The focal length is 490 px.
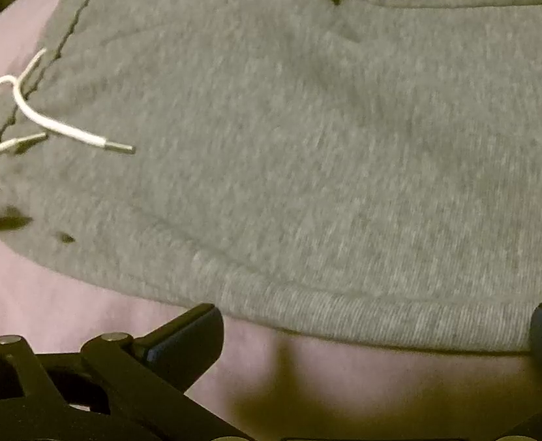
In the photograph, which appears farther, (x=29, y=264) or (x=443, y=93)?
(x=29, y=264)

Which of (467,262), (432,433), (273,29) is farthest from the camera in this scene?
(273,29)

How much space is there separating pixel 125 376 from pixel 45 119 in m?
0.29

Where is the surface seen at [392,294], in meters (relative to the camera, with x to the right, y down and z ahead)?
(0.050, 0.031, 0.198)

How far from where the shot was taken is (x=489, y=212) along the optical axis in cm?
20.2

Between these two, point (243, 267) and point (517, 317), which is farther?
point (243, 267)

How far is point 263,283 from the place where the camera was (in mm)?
216

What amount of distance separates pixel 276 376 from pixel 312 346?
0.064ft

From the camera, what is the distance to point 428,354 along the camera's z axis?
0.586 ft

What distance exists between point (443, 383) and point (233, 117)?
0.18m

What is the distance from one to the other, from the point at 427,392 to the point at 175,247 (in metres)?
0.14

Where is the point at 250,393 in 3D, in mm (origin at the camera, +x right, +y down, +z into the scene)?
(-11, 72, 195)

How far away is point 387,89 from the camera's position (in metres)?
0.25

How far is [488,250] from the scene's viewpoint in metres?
0.19

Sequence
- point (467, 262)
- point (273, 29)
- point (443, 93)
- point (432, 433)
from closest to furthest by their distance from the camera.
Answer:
point (432, 433) → point (467, 262) → point (443, 93) → point (273, 29)

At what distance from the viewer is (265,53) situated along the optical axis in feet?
0.93

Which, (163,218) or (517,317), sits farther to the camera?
(163,218)

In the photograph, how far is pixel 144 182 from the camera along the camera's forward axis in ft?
0.93

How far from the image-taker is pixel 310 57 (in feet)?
0.88

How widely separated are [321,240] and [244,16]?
0.16 meters

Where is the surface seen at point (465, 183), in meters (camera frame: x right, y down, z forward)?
(0.090, -0.017, 0.213)

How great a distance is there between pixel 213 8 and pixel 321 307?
21.8cm

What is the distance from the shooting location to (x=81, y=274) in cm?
26.1
